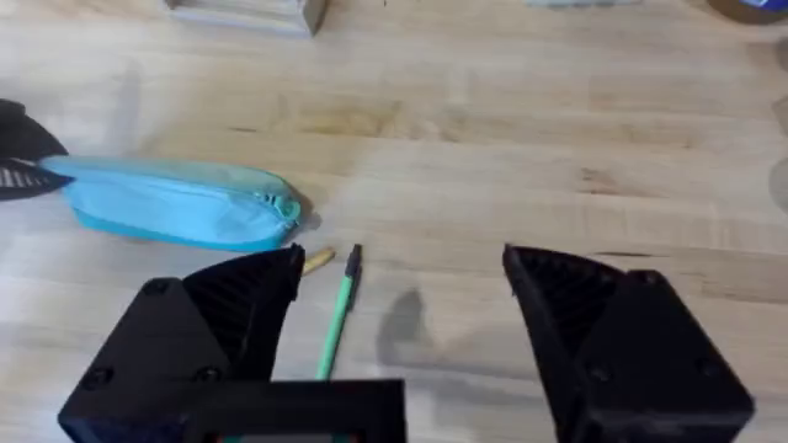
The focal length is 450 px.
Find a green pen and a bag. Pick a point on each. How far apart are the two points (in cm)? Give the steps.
Green pen: at (337, 313), depth ≈ 42.2 cm
Bag: at (172, 202), depth ≈ 39.1 cm
Offset across the image ≈ 17.3 cm
Depth offset = 42.2 − 39.1 = 3.1 cm
Distance = √(offset across the image² + depth offset²) = √(17.3² + 3.1²) = 17.6 cm
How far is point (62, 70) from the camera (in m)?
0.536
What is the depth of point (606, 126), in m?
0.457
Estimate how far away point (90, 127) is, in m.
0.511
